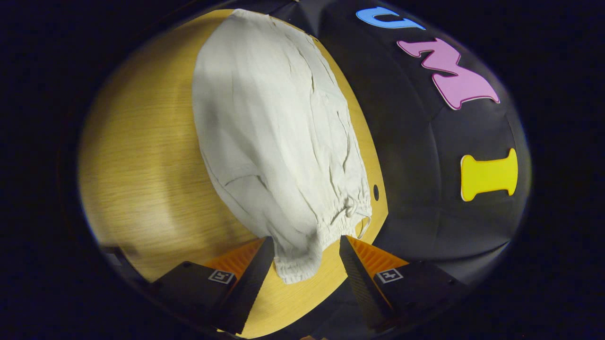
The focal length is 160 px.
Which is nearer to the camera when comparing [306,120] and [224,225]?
[224,225]

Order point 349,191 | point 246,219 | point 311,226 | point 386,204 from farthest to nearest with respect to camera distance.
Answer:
point 386,204
point 349,191
point 311,226
point 246,219

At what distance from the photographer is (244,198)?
0.126 m

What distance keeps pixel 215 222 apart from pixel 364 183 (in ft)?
1.027

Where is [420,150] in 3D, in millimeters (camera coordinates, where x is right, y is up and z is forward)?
(397, 90, 393)

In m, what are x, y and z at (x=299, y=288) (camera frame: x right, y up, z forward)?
(-0.005, -0.174, 0.147)

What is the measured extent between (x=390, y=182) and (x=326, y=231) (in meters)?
0.458

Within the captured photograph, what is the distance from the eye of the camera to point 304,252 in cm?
15.4

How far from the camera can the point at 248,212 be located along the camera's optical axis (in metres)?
0.127

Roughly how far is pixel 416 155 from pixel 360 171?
0.888ft

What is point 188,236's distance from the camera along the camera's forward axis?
83 millimetres

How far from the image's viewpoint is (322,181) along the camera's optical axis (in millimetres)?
216

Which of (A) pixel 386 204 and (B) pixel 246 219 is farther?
(A) pixel 386 204

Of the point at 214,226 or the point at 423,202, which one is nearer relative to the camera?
the point at 214,226

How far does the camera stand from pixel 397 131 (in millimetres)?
448

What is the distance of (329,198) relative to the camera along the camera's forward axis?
0.220 meters

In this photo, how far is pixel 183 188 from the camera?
0.090 m

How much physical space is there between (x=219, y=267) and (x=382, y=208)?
1.816 feet

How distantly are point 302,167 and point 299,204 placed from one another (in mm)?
52

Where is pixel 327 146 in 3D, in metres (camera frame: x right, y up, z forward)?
(0.042, 0.053, 0.254)

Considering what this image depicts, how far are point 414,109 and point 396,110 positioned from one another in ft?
0.228

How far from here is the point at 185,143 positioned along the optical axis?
0.312 ft

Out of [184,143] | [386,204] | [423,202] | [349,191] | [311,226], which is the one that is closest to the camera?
[184,143]
